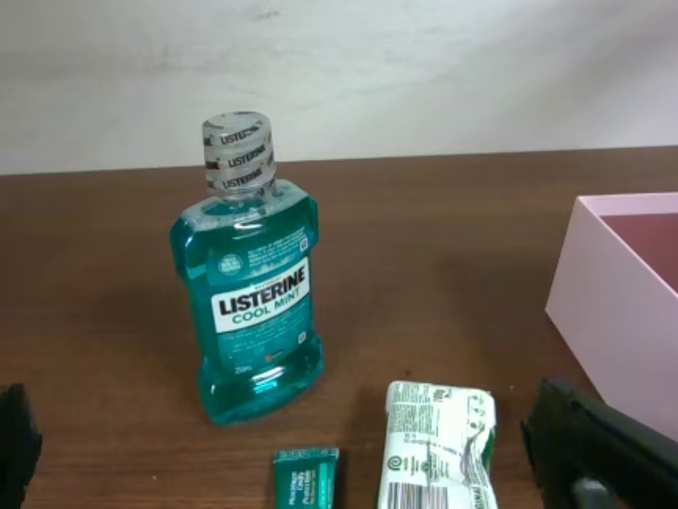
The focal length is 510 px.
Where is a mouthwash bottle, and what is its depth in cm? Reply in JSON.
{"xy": [244, 236], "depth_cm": 23.8}
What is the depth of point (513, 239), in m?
0.451
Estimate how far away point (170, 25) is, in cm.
54.6
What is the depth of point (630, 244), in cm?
32.7
